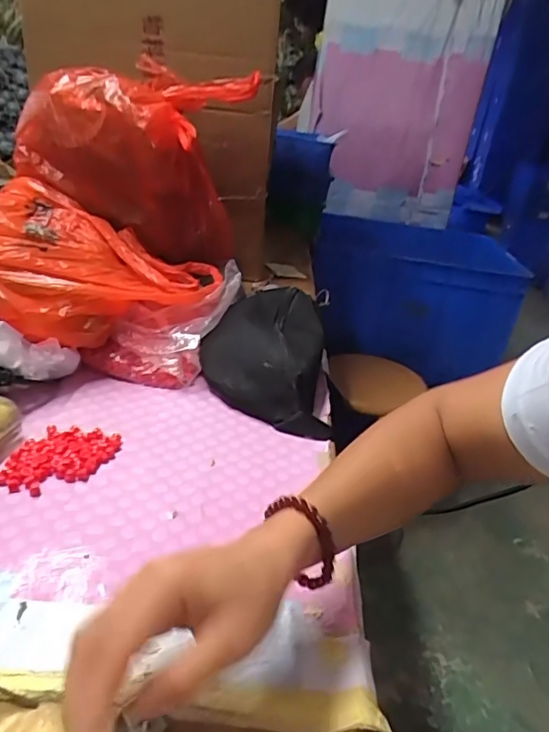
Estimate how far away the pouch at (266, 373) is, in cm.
64.3
